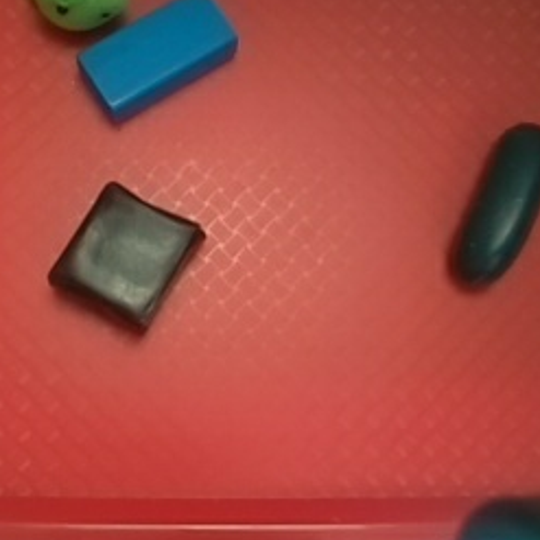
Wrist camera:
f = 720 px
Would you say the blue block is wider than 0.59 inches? Yes
